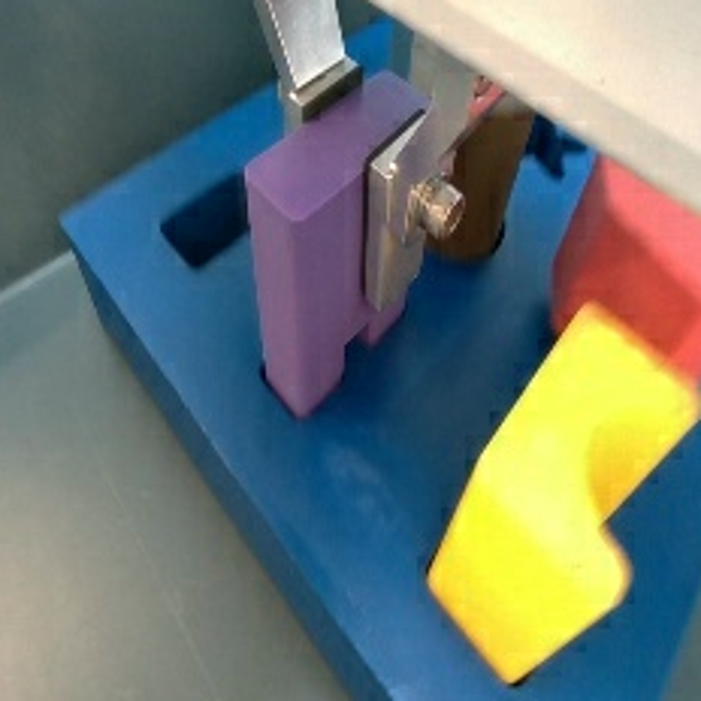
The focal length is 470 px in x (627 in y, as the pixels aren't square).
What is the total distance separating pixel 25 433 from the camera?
19.6cm

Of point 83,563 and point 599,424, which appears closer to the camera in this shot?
point 599,424

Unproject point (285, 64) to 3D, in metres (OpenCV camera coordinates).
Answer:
(-0.017, -0.056, 0.121)

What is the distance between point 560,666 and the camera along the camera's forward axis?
0.124 metres

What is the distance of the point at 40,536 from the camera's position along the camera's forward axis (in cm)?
17.7

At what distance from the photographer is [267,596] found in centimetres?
17.2

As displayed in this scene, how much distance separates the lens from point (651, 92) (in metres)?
0.059

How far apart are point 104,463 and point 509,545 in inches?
6.53

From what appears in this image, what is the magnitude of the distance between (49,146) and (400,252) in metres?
0.191

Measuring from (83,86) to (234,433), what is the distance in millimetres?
169

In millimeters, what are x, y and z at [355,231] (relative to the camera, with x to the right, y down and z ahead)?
(1, -24, 127)

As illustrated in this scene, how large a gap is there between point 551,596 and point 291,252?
0.079 m

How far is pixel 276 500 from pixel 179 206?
0.352 feet

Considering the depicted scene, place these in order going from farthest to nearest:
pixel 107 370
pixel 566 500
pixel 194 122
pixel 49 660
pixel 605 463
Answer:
pixel 194 122 → pixel 107 370 → pixel 49 660 → pixel 605 463 → pixel 566 500

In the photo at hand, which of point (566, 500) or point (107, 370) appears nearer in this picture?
point (566, 500)

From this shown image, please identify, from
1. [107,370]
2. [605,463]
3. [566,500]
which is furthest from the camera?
[107,370]

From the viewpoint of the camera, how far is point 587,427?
9.8 centimetres

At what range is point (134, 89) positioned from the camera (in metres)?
0.241

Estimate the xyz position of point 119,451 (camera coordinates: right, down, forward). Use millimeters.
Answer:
(-97, 32, 195)

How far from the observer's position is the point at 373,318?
15.9 cm

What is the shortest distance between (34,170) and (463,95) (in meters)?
0.216

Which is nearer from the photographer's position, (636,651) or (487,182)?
(636,651)

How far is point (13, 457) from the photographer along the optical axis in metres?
0.190
